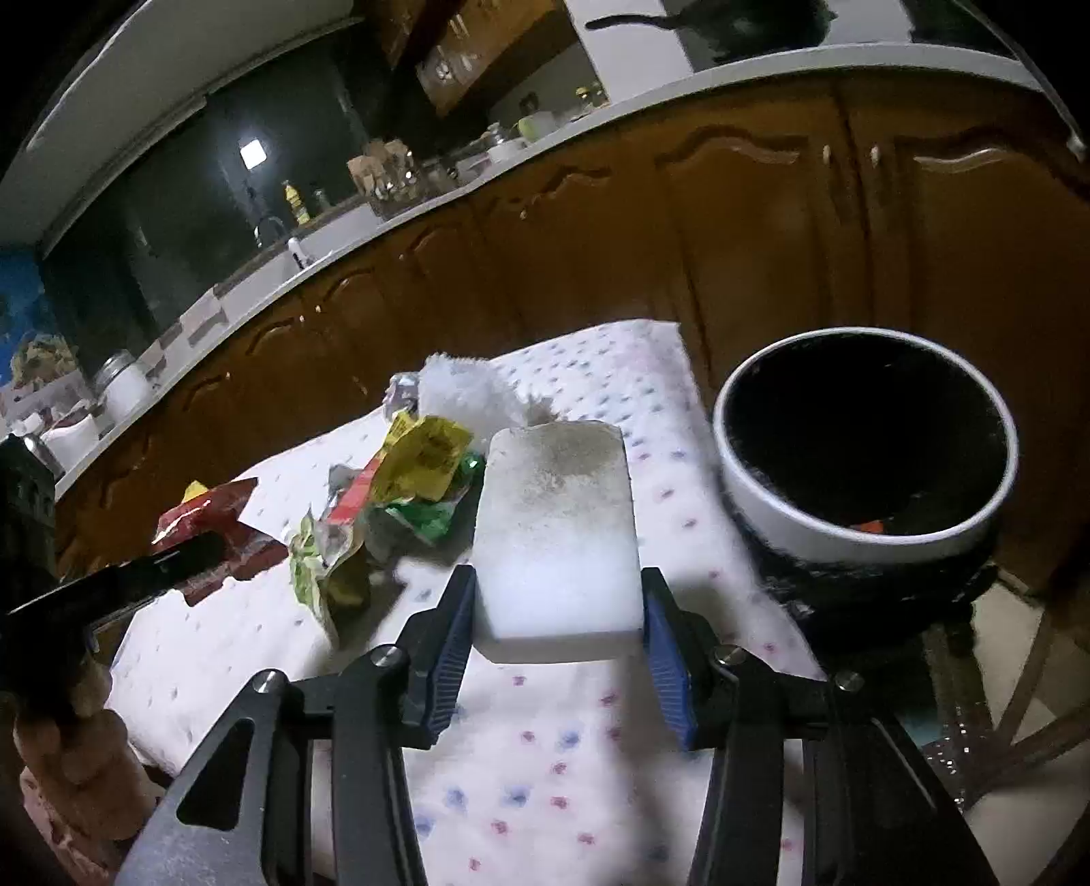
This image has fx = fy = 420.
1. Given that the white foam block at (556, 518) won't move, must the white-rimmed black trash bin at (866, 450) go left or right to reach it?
Left
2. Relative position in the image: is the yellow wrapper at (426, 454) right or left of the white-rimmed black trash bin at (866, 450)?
Left
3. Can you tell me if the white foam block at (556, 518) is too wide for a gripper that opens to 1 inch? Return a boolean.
True
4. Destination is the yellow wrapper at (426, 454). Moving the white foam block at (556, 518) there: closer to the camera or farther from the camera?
Farther
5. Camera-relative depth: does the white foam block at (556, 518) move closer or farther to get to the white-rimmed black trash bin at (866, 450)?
Farther
